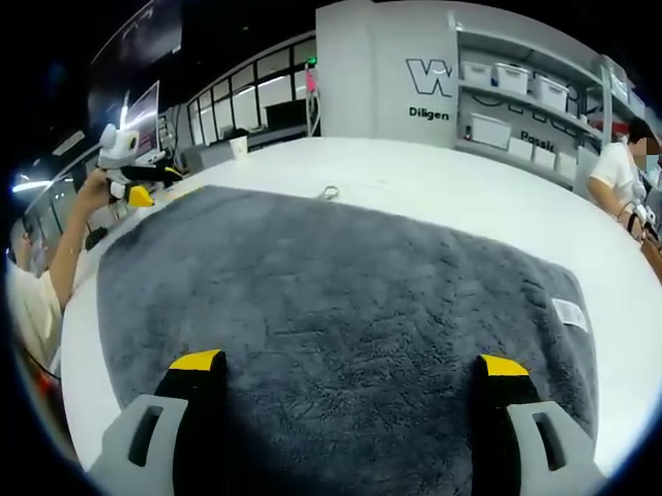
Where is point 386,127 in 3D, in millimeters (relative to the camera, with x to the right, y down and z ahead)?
(511, -1549, 2248)

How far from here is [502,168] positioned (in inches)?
21.47

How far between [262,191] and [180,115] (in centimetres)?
723.8

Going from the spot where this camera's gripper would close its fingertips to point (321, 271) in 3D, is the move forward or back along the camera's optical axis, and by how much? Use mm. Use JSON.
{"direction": "forward", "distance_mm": 55}

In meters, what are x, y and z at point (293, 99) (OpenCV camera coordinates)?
(-0.895, -2.815, 3.089)

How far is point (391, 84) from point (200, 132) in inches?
223.71

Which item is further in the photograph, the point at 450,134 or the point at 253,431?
the point at 450,134

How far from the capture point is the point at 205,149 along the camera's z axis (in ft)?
7.117

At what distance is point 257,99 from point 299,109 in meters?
1.457

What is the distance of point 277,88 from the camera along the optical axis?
3.053 m

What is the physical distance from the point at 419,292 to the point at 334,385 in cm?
9.1

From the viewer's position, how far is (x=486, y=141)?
1501mm

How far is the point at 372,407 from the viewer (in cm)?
9.4

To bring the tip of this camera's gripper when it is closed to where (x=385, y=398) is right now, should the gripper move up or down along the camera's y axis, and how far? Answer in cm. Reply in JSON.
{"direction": "down", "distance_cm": 2.0}

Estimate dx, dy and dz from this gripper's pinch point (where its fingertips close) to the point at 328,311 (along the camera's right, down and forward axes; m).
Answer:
(-0.022, -0.018, 0.021)

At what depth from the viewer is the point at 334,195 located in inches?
12.56

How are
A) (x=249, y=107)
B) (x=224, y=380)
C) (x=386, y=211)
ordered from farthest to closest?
(x=249, y=107)
(x=386, y=211)
(x=224, y=380)

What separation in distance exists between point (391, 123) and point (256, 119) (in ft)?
10.256

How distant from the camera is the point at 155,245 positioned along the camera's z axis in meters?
0.240

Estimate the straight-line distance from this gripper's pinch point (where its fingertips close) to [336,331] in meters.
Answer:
0.019

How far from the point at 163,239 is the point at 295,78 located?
405.4cm

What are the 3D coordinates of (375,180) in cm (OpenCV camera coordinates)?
(5.9, -14.0, 37.9)

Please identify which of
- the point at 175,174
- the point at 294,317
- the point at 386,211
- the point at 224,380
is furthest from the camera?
the point at 175,174

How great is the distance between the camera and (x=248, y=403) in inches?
3.73

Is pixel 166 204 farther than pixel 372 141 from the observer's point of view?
No

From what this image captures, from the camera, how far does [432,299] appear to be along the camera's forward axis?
151mm
